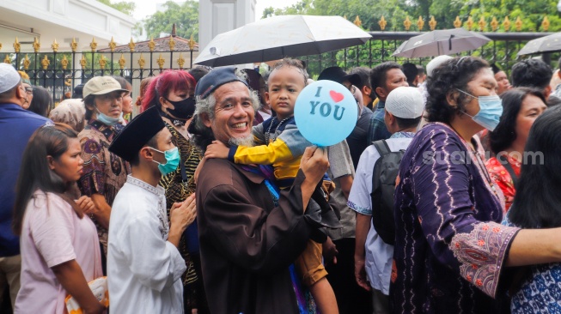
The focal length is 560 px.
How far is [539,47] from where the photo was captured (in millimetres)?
7055

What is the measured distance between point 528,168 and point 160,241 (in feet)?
6.25

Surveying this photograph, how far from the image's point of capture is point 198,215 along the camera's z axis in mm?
2559

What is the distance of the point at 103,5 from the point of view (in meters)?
26.3

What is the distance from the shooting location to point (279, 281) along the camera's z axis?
2473mm

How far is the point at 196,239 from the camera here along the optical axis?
12.7 feet

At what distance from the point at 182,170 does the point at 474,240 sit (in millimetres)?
2499

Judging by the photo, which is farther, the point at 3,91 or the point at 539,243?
the point at 3,91

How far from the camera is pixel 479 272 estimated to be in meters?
2.01

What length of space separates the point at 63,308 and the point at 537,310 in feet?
8.73

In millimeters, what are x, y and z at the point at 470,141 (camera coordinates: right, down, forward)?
(969, -77, 2855)

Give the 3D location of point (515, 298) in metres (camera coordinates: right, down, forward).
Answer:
(0.89, 0.54, 2.13)

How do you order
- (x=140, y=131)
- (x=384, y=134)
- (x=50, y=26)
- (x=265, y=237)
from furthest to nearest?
(x=50, y=26) → (x=384, y=134) → (x=140, y=131) → (x=265, y=237)

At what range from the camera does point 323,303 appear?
9.14ft

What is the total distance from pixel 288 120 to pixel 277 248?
1.28 metres

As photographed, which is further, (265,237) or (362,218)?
(362,218)

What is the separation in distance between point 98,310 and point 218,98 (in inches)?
61.5

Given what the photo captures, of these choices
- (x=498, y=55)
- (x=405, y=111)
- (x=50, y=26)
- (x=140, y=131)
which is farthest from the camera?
(x=50, y=26)

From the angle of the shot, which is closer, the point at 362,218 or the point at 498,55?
the point at 362,218

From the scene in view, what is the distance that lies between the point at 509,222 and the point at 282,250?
906mm

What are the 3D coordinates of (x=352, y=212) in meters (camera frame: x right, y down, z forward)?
(0.62, 0.47, 4.79)

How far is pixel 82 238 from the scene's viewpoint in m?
3.53

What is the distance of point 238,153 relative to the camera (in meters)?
2.68
